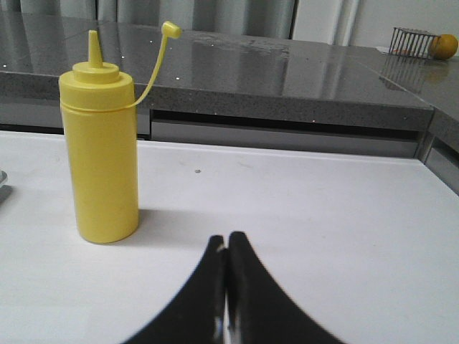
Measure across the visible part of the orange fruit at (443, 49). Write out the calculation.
True size ~ 7.0 cm
Edge pixels: (443, 34), (443, 60)
Size in the image = 60 - 34 = 26 px
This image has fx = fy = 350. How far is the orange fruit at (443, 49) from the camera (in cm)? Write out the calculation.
Distance from the camera = focal length * true size / size in the image = 350 * 7.0 / 26 = 94.2 cm
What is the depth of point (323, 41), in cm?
111.6
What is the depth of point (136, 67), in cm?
63.3
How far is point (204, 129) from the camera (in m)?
0.59
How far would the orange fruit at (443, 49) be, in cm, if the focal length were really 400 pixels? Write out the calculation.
Distance from the camera = focal length * true size / size in the image = 400 * 7.0 / 26 = 107.7 cm
